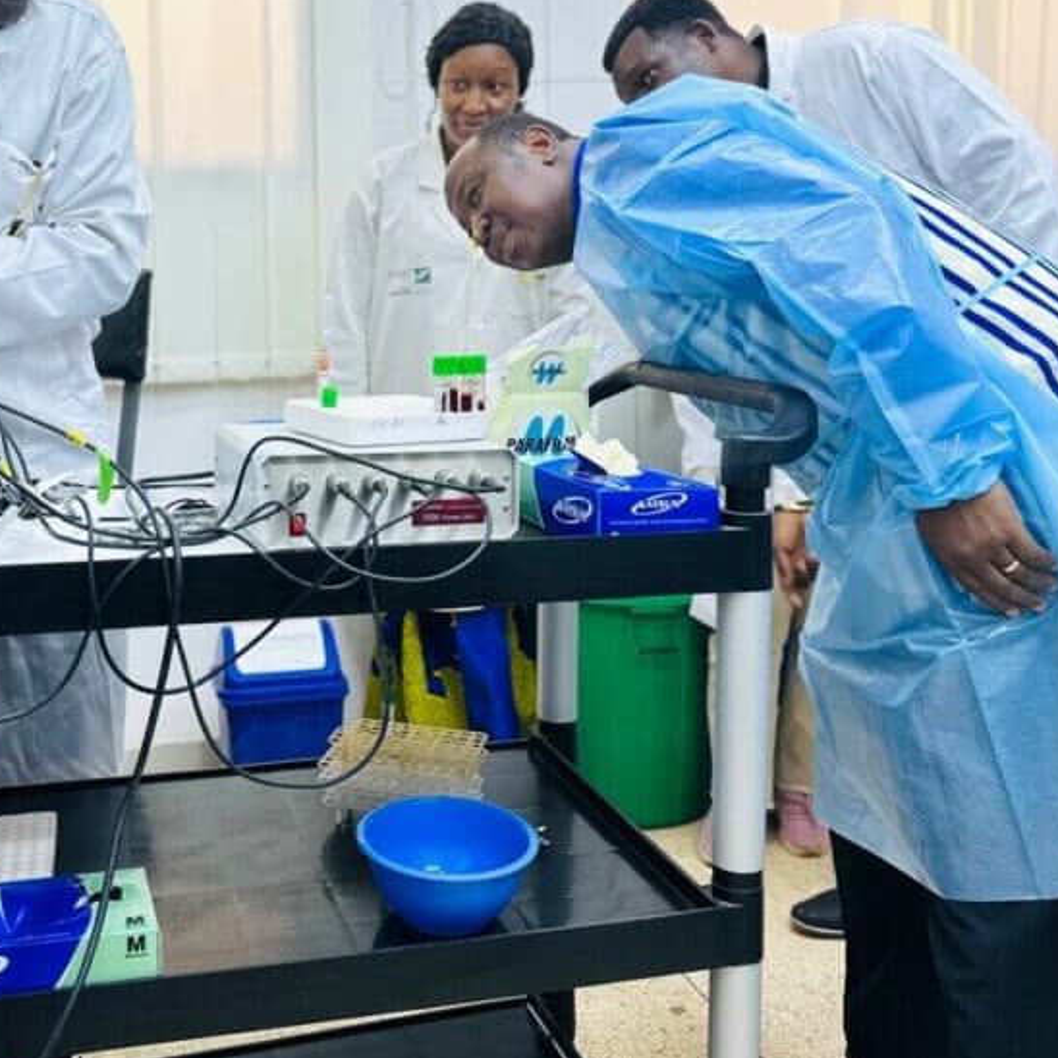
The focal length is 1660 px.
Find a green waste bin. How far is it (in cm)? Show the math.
Location: (645, 709)
Endpoints: (634, 599), (657, 827)
Span in pixels = √((657 - 634)² + (827 - 599)²) = 229 px
True span ≈ 39.8 cm
Distance from the camera = focal length · true span / span in pixels = 1660 · 39.8 / 229 = 288.5 cm
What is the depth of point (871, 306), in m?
1.591
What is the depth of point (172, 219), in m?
3.252
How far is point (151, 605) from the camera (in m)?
1.416
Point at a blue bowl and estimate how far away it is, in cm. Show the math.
Location: (446, 860)
Endpoints: (361, 850), (526, 869)
Span in pixels = √((526 - 361)² + (869 - 850)²) = 166 px
True span ≈ 16.4 cm
Distance from the camera = focal length · true span / span in pixels = 1660 · 16.4 / 166 = 164.0 cm
